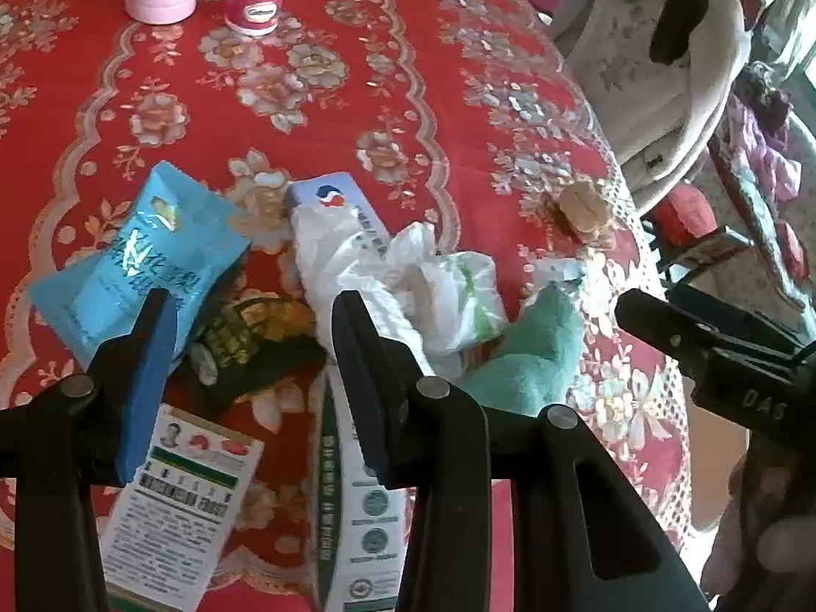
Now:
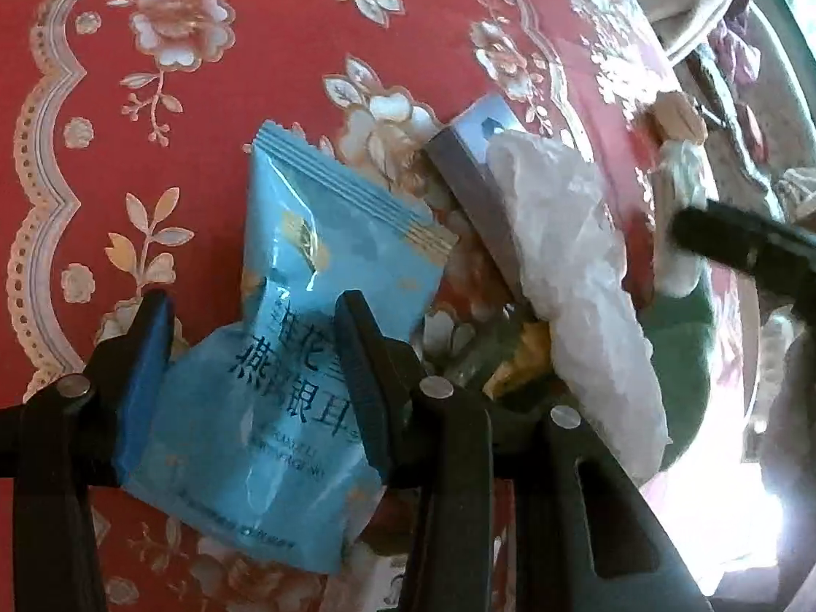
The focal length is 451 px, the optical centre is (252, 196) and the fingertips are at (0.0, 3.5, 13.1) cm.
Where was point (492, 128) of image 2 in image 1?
[327, 192]
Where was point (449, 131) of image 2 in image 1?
[291, 191]
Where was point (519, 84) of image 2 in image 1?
[392, 174]
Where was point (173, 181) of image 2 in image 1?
[128, 198]
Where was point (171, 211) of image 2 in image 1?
[124, 210]
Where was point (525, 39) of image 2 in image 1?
[415, 144]
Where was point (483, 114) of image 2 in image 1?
[322, 183]
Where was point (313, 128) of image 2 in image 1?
[213, 184]
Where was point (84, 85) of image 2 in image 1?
[96, 147]
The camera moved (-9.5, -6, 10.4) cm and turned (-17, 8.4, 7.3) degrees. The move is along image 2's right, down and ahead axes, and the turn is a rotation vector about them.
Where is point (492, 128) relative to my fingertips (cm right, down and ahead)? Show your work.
Match in image 1: (327, 192)
Lens distortion: too large to triangulate
Depth by eye ≈ 15.9 cm
Right of the camera ≈ 9.5 cm
Down from the camera ≈ -2.7 cm
Offset = (right, down, depth) - fingertips = (9.5, -2.7, 15.9) - (0.0, 3.5, 13.1) = (9.5, -6.2, 2.8) cm
Would closing now pinch that exact spot? no
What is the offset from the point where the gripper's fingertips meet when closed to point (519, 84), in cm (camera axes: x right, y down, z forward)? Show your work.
Match in image 1: (392, 174)
Lens distortion: too large to triangulate
Depth by eye ≈ 20.3 cm
Right of the camera ≈ 14.1 cm
Down from the camera ≈ -5.9 cm
Offset = (right, down, depth) - fingertips = (14.1, -5.9, 20.3) - (0.0, 3.5, 13.1) = (14.1, -9.4, 7.2) cm
Would closing now pinch that exact spot? no
